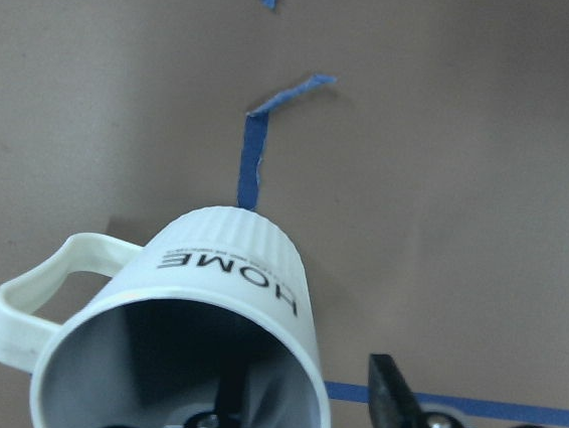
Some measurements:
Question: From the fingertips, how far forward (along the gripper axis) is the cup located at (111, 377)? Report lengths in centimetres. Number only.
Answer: 0.7

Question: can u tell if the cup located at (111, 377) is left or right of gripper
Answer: left

